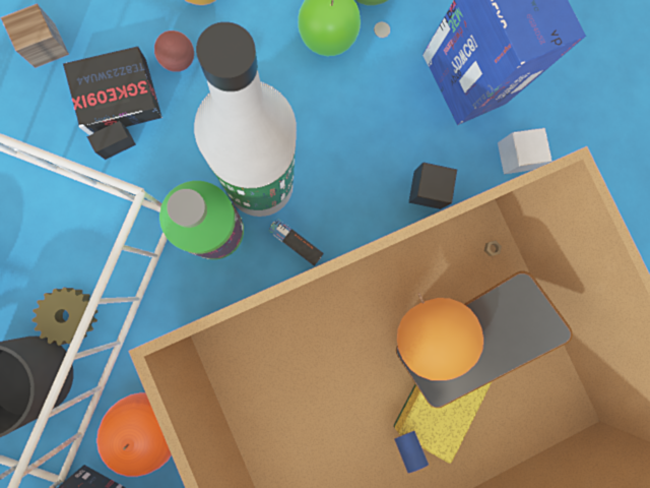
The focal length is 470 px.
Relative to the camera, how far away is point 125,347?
0.506 meters

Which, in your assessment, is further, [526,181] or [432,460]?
[432,460]

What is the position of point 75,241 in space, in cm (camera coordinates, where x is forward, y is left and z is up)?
(51.3, 27.4, 0.3)

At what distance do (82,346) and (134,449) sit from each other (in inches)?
5.40

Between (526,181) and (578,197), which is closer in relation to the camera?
(526,181)

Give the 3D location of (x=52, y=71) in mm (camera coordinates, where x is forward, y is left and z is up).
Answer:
(529, 309, 195)

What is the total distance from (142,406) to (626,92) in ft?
2.185

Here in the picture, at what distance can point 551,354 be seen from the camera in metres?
0.541

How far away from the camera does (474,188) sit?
1.824 ft

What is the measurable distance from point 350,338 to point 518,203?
0.236 metres

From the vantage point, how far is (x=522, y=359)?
0.445 m

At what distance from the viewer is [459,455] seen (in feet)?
1.709

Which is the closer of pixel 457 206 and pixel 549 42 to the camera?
pixel 457 206

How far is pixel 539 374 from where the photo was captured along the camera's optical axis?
0.537 m

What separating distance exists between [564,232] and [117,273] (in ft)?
1.532

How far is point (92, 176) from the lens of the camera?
40.0 cm

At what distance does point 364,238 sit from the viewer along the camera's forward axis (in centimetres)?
53.9
